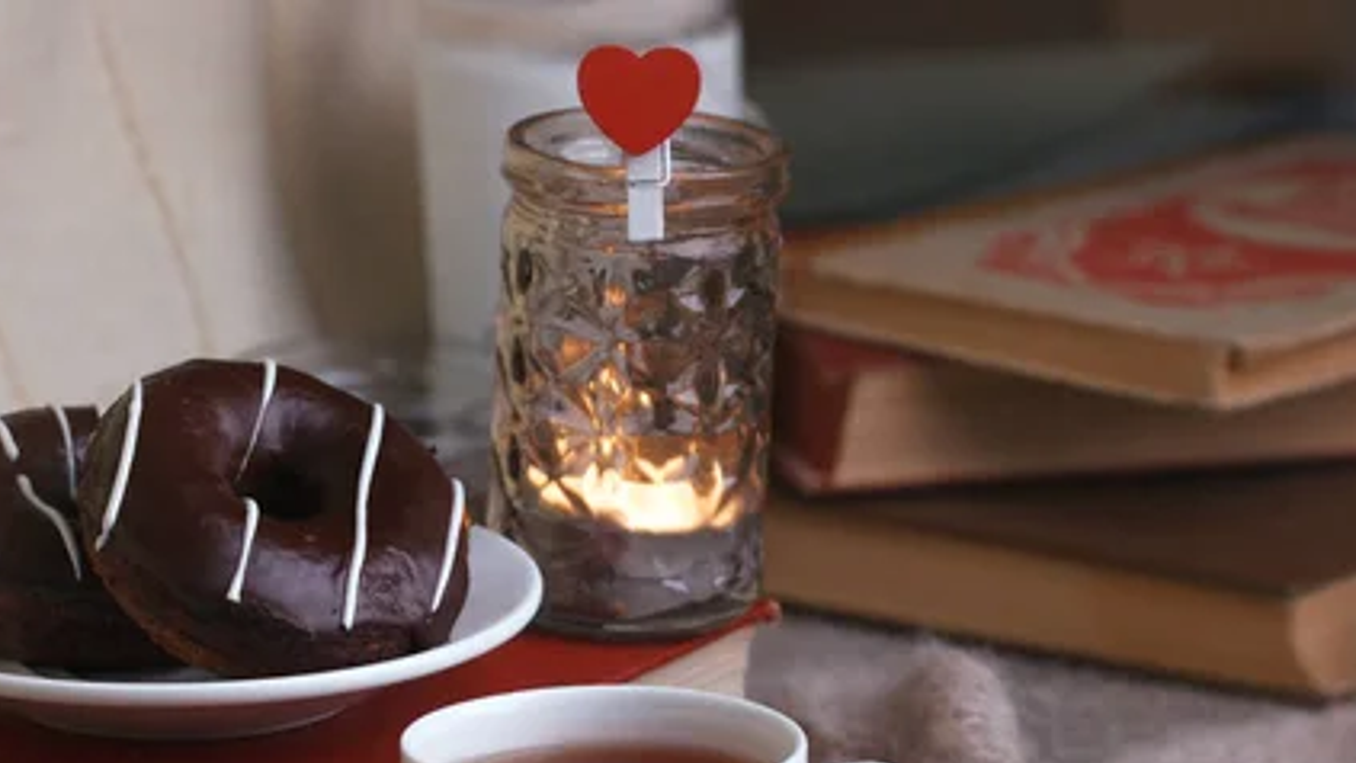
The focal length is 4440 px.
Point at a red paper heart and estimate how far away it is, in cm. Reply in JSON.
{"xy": [639, 94], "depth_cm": 101.4}
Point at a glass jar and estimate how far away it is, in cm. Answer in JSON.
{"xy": [639, 379], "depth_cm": 107.6}
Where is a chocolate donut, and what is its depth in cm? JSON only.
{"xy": [270, 520], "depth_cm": 93.6}
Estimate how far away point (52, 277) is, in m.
1.20
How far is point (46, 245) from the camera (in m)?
1.20
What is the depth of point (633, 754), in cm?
94.4
